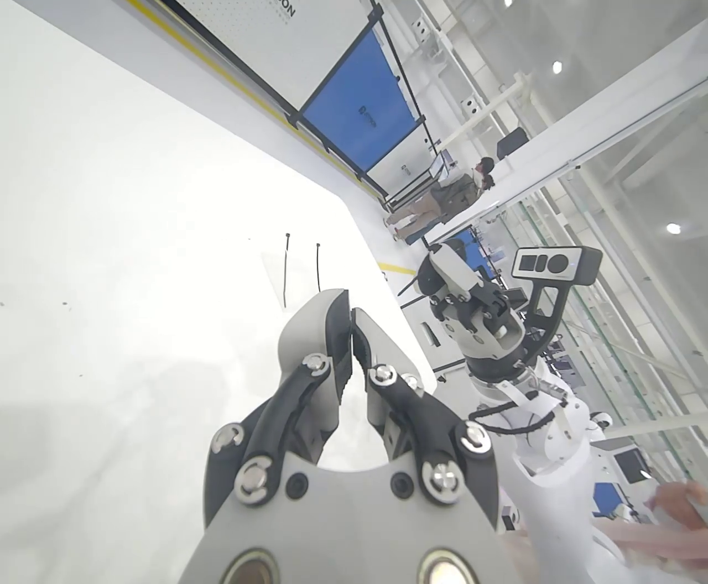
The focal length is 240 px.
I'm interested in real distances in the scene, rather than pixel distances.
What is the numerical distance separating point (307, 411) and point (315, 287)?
0.333 m

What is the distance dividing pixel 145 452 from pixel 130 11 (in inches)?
85.12

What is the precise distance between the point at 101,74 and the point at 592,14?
4.175 meters

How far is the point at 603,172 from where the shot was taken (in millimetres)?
2989

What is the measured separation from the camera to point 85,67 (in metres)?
0.233

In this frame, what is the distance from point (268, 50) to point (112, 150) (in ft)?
7.028

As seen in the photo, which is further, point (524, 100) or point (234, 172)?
point (524, 100)

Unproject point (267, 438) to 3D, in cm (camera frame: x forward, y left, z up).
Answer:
(6.6, 2.0, -3.9)

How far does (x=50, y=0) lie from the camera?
38.12 inches

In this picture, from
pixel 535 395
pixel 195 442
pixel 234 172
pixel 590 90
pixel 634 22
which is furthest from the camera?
pixel 590 90

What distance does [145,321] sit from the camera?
7.56 inches

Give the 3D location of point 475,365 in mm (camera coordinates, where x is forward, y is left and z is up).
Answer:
(272, -147, -81)

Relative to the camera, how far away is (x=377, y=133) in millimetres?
2589

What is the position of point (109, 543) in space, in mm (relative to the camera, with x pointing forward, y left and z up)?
(136, 128, -138)

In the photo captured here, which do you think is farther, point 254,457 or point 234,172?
point 234,172

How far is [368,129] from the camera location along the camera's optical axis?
251.1 cm

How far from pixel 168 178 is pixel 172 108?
4.68 inches

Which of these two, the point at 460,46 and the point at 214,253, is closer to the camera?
the point at 214,253

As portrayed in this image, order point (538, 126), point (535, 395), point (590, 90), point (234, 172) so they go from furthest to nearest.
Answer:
point (538, 126)
point (590, 90)
point (234, 172)
point (535, 395)

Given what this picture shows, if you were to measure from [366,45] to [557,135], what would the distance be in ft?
6.654

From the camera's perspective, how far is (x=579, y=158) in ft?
7.647

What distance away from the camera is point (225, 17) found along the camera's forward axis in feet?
4.914

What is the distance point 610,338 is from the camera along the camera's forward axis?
345.7cm
